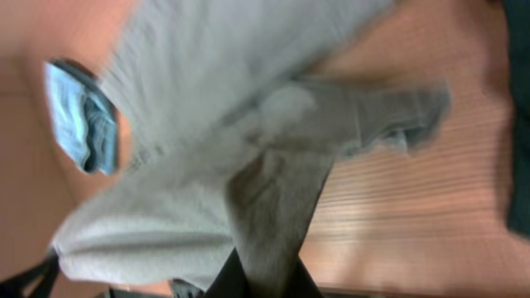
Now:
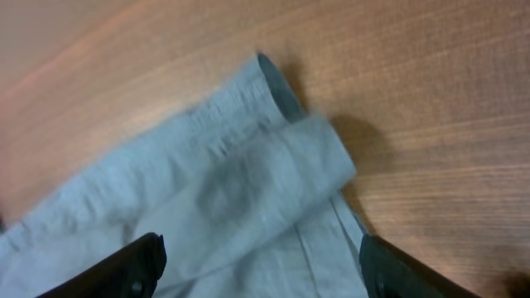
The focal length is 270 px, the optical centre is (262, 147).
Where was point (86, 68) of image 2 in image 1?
out of view
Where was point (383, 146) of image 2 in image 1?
out of view
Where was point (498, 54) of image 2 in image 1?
out of view
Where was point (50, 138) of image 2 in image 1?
out of view
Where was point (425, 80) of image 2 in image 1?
out of view
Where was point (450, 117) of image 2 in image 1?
out of view
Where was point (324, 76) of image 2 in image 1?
out of view
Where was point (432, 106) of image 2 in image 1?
out of view
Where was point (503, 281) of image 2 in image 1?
out of view
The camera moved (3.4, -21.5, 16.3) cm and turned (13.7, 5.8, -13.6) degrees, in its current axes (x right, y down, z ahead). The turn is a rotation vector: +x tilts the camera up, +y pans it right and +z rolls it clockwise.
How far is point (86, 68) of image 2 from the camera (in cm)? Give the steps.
Match in image 1: out of view, so can't triangulate
Depth ≈ 33.4 cm
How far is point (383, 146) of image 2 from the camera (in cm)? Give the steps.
Match in image 1: out of view, so can't triangulate
Depth ≈ 16.9 cm
